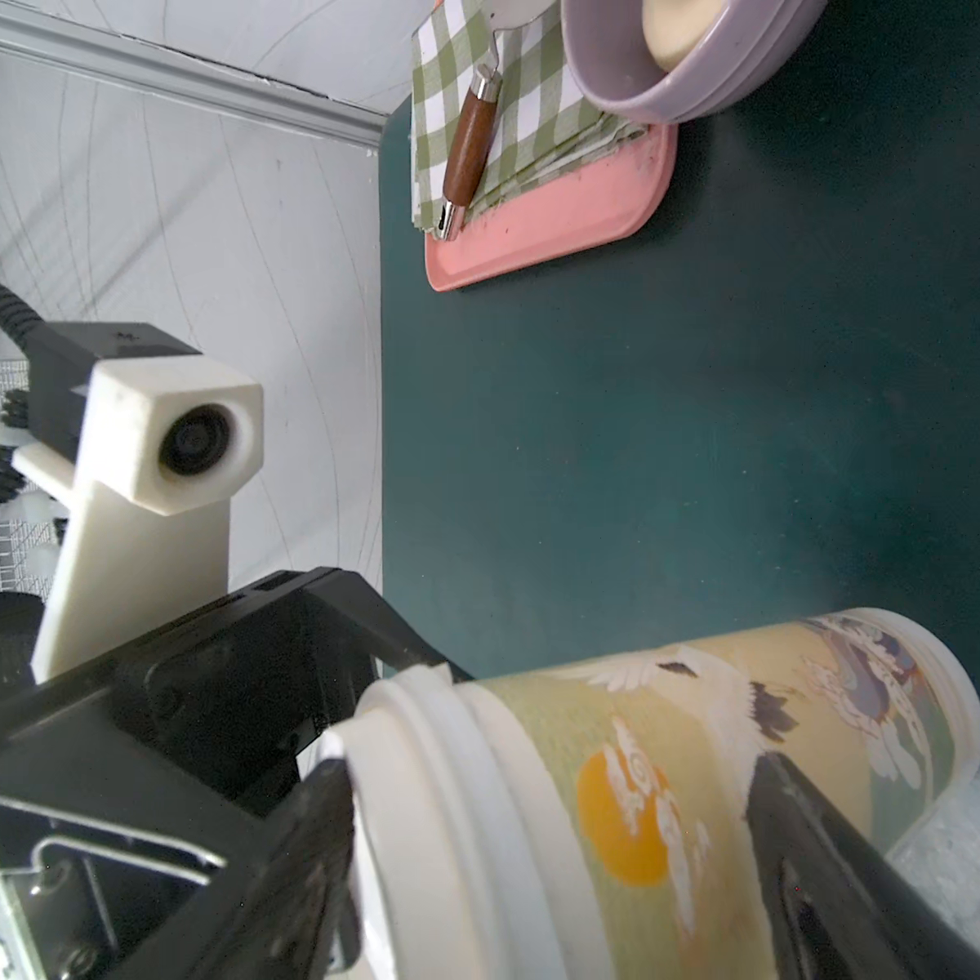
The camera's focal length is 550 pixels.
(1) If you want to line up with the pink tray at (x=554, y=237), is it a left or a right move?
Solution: Pretty sure it's right.
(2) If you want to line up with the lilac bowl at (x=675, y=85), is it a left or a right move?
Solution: Pretty sure it's right.
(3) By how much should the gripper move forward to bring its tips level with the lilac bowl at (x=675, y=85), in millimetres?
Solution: Close to 173 mm.
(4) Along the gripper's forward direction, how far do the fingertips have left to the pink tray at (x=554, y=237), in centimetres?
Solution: The pink tray at (x=554, y=237) is 31.1 cm ahead.
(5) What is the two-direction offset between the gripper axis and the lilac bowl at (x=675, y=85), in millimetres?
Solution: Move the gripper 50 mm right and 119 mm up.
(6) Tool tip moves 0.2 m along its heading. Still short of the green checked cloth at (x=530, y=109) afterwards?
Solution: Yes
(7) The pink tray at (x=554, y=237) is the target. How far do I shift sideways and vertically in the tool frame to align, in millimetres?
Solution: The alignment correction needed for the pink tray at (x=554, y=237) in the gripper's own frame is 12 mm right and 63 mm up.
